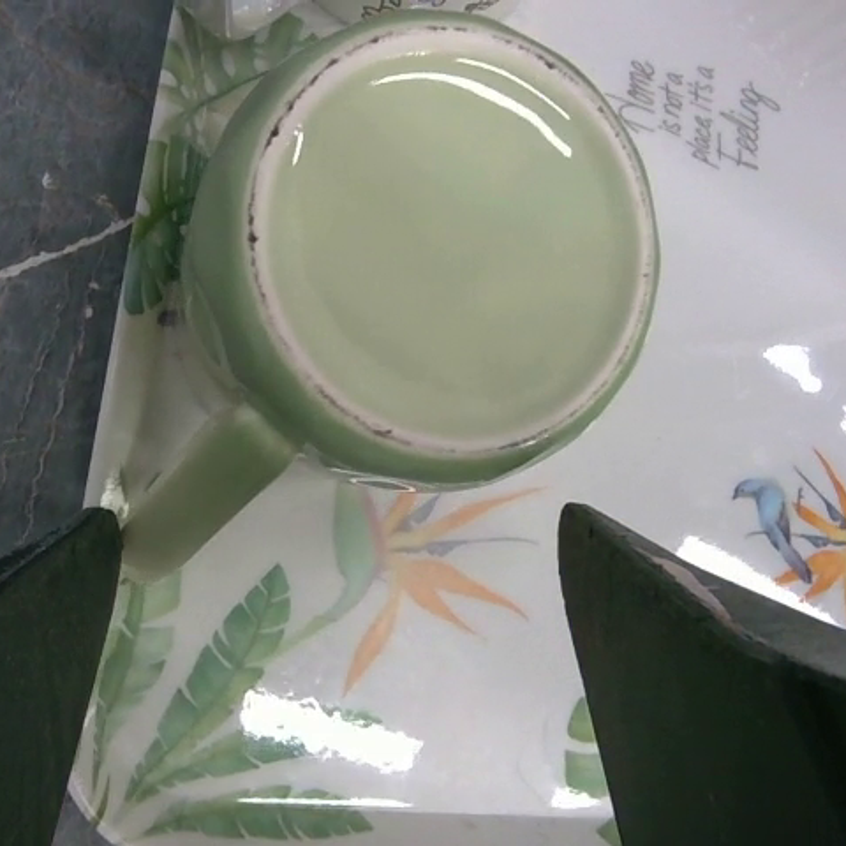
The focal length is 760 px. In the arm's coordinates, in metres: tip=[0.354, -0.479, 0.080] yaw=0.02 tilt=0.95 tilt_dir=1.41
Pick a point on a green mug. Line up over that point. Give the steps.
Green mug: pixel (423, 247)
Where the gripper would land: (284, 504)
Gap right in the image ≈ 0.008 m
Gap up in the image ≈ 0.046 m
Image right, in the arm's axes = (cos(yaw), sin(yaw)) = (cos(0.02), sin(0.02)) = (1.000, 0.020)
Image up, in the arm's axes = (-sin(yaw), cos(yaw)) = (-0.020, 1.000)
Move = gap right * image right + gap up * image up = 0.008 * (1.000, 0.020) + 0.046 * (-0.020, 1.000) = (0.007, 0.046) m
Goal = tip + move = (0.354, -0.479) + (0.007, 0.046) = (0.361, -0.433) m
Length of the move = sqrt(0.007^2 + 0.046^2) = 0.047 m
Lined up already (within 0.02 m)? 0.047 >= 0.02, so no
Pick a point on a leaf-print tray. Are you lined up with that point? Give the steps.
Leaf-print tray: pixel (341, 691)
Where the gripper would land: (284, 504)
Gap right in the image ≈ 0.017 m
Gap up in the image ≈ -0.052 m
Image right, in the arm's axes = (cos(yaw), sin(yaw)) = (cos(0.02), sin(0.02)) = (1.000, 0.020)
Image up, in the arm's axes = (-sin(yaw), cos(yaw)) = (-0.020, 1.000)
Move = gap right * image right + gap up * image up = 0.017 * (1.000, 0.020) + (-0.052) * (-0.020, 1.000) = (0.018, -0.052) m
Goal = tip + move = (0.354, -0.479) + (0.018, -0.052) = (0.372, -0.531) m
Length of the move = sqrt(0.018^2 + (-0.052)^2) = 0.055 m
Lined up (within 0.02 m)? 0.055 >= 0.02, so no
